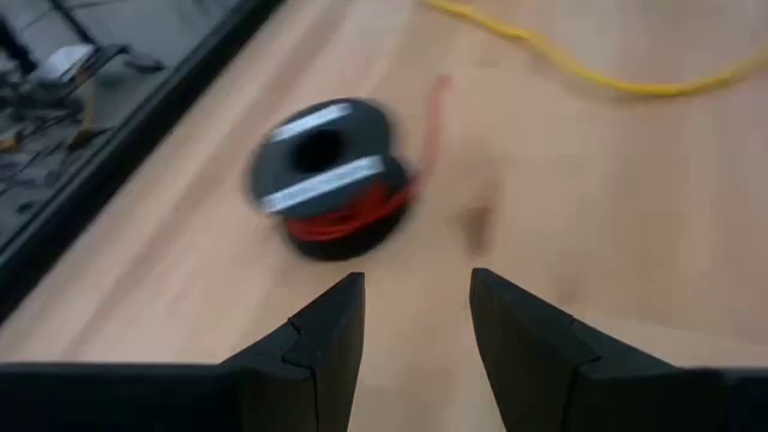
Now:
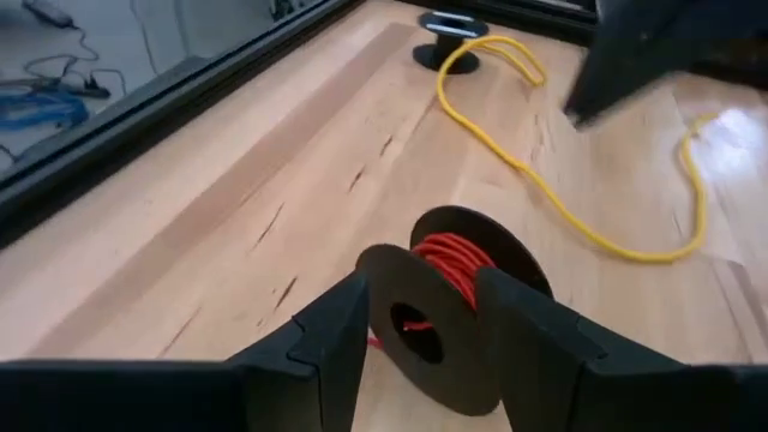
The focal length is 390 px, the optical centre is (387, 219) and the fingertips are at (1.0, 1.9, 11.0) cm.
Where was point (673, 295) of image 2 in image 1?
[734, 124]
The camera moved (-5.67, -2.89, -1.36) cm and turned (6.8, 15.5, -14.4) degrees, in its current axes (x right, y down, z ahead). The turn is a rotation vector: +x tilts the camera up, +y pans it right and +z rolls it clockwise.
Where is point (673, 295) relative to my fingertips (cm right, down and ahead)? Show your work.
Match in image 1: (734, 124)
Lens distortion: small
With the camera's turn undone = (734, 124) rotated by (-6.8, -15.5, 14.4) degrees = (582, 245)
Disparity in x = 582 - 673 = -91 px
Pixels from centre = 582 - 387 = 195 px
Depth = (focal length · move right - pixels from centre · move ahead) / disparity = (390 · (-5.67) - 195 · (-1.36)) / (-91) = (-2211.3 - (-265.2)) / (-91) = -1946.1 / (-91) = 21.4 cm
Right of the camera ≈ 16.0 cm
Down from the camera ≈ 4.2 cm
From the fingertips = (right, down, depth) - fingertips = (16.0, 4.2, 21.4) - (1.0, 1.9, 11.0) = (15.0, 2.3, 10.4) cm
Between the fingers? no
